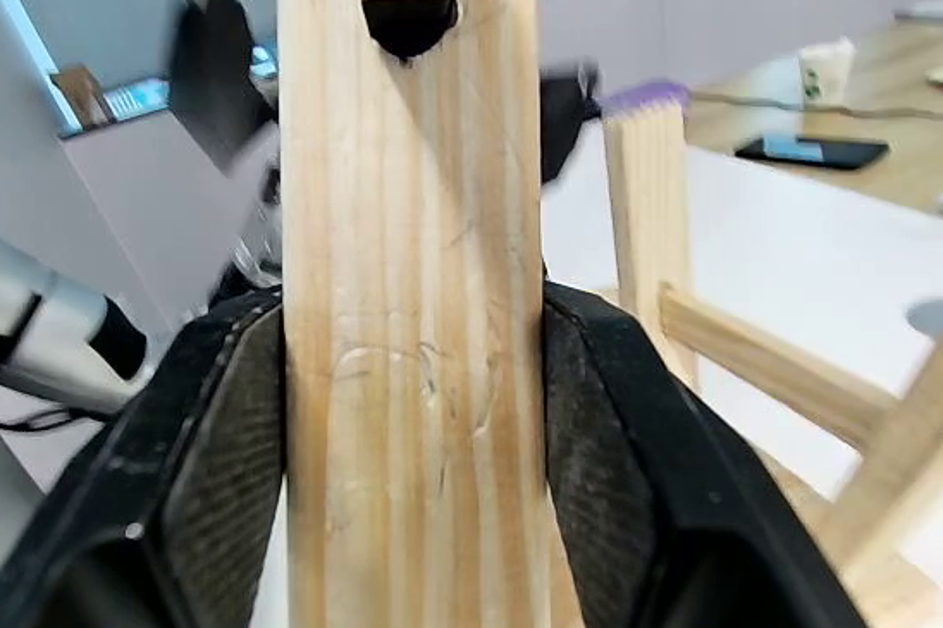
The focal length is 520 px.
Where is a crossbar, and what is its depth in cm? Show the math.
Pixel: (771, 367)
Edges: (663, 318), (877, 422)
Span in pixels = sqrt((877 - 663)^2 + (422 - 318)^2) = 238 px
Actual span: about 10.7 cm
Distance = focal length * actual span / span in pixels = 520 * 10.7 / 238 = 23.4 cm
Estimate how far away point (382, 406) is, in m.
0.085
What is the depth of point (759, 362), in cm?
22.9
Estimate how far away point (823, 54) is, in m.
0.839
